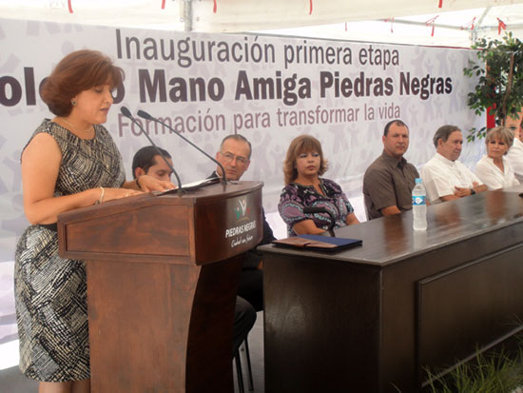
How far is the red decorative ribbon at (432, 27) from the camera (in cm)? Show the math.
Edge pixels: (434, 15), (432, 37)
Actual size parallel to the image plane ≈ 23.9 cm
Size in the image = √((434 - 432)² + (37 - 15)²) = 22 px
Focal length ≈ 620 px
Distance from the camera = focal length · actual size / size in the image = 620 · 23.9 / 22 = 673.5 cm
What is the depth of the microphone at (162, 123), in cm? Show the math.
Edge pixels: (138, 110), (227, 178)
Actual size parallel to the image plane ≈ 32.4 cm
Size in the image = √((227 - 138)² + (178 - 110)²) = 112 px
Distance from the camera = focal length · actual size / size in the image = 620 · 32.4 / 112 = 179.4 cm
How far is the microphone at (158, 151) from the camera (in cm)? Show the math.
Edge pixels: (121, 106), (181, 184)
Actual size parallel to the image plane ≈ 29.1 cm
Size in the image = √((181 - 121)² + (184 - 106)²) = 98 px
Distance from the camera = focal length · actual size / size in the image = 620 · 29.1 / 98 = 184.1 cm
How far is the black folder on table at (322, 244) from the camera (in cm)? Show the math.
Edge pixels: (278, 239), (359, 246)
Actual size parallel to the image plane ≈ 32.0 cm
Size in the image = √((359 - 278)² + (246 - 239)²) = 81 px
Distance from the camera = focal length · actual size / size in the image = 620 · 32.0 / 81 = 244.9 cm
